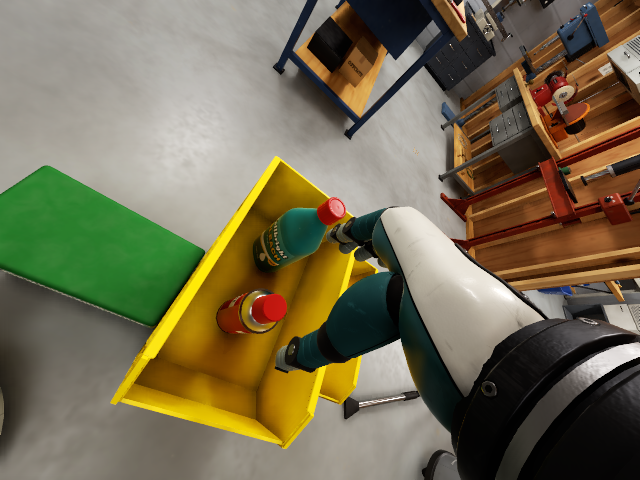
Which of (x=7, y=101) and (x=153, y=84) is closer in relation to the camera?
(x=7, y=101)

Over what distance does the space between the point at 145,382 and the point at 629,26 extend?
4.899 m

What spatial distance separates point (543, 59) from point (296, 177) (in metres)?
4.801

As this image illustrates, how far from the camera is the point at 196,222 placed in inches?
40.52

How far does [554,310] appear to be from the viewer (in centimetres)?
361.8

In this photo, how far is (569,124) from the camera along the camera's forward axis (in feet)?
6.617

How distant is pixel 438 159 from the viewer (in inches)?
112.01

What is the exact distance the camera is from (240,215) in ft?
1.107

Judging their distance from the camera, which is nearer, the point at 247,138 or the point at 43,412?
the point at 43,412

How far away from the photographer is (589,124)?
2.290m

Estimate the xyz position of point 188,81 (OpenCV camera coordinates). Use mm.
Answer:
(-689, -831, 1225)

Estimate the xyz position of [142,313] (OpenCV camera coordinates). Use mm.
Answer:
(-443, 183, 583)

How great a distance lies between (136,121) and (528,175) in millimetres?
2867

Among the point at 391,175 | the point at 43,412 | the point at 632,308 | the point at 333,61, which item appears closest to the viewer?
the point at 43,412

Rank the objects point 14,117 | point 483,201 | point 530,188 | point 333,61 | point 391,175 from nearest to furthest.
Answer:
point 14,117
point 333,61
point 391,175
point 530,188
point 483,201

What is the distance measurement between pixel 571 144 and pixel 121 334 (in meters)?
3.743

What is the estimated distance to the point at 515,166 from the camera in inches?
93.08

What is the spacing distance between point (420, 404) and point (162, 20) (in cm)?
264.3

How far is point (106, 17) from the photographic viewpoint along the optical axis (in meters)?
1.085

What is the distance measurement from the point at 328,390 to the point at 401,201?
1.754m

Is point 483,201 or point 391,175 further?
point 483,201

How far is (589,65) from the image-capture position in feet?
8.458

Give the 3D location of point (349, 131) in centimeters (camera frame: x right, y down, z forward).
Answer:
(23.4, -86.2, 185.6)
